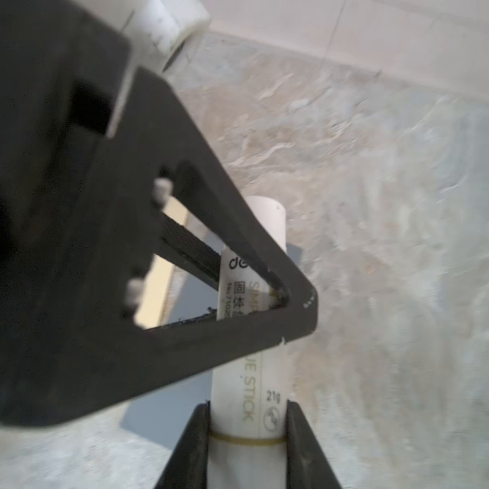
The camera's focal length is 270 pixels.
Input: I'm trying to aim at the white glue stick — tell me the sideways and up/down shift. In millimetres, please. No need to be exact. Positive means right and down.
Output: 5, -18
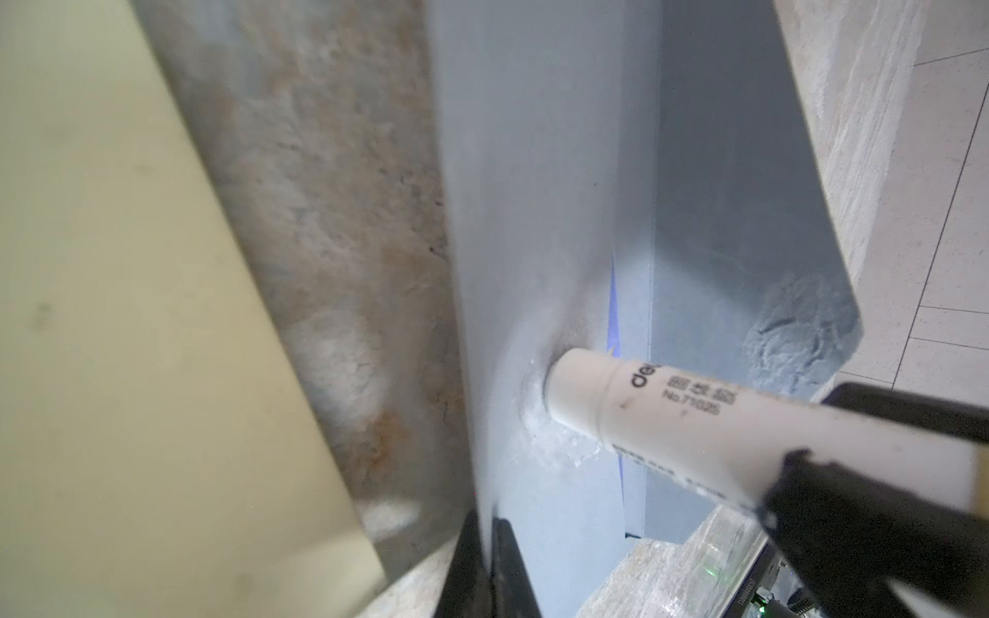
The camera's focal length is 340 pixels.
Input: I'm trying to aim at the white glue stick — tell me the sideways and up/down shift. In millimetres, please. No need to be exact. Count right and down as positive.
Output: 50, -37
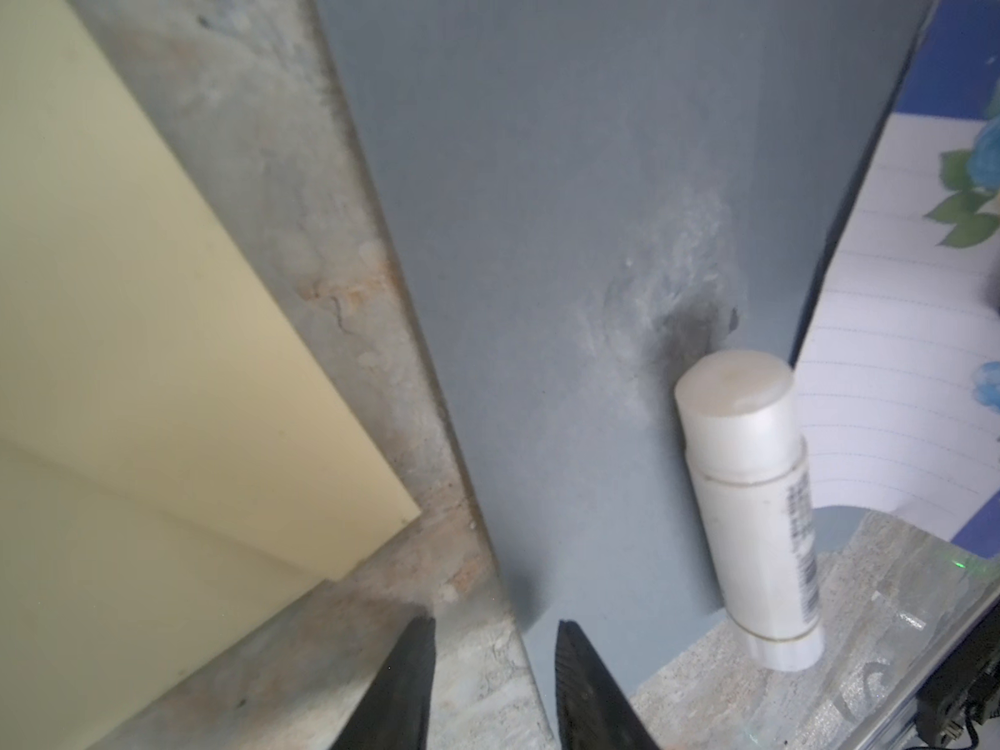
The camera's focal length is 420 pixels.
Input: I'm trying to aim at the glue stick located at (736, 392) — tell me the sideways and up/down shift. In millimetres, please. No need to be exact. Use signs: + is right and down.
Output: 53, -48
